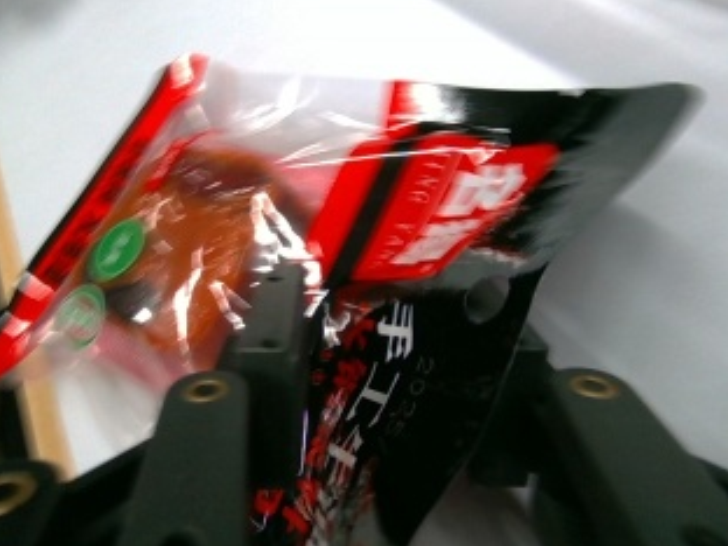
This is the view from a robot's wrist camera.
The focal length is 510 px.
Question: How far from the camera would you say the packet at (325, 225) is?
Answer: 10 cm

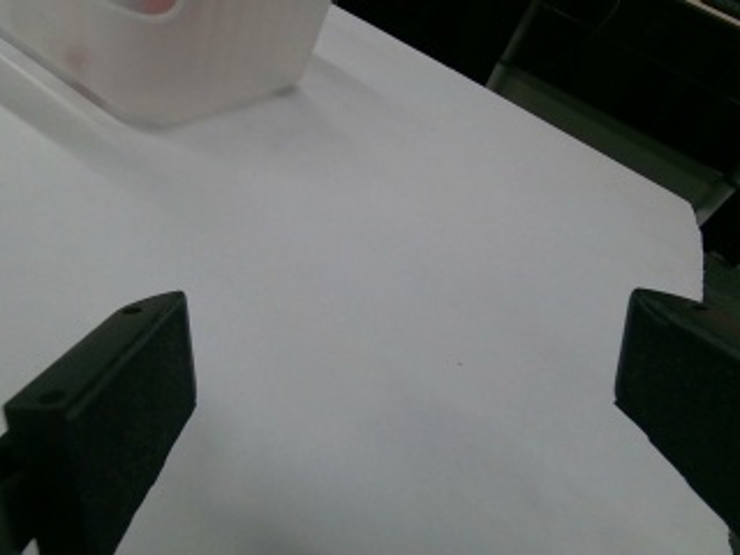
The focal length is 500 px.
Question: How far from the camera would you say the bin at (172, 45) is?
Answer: 20 cm

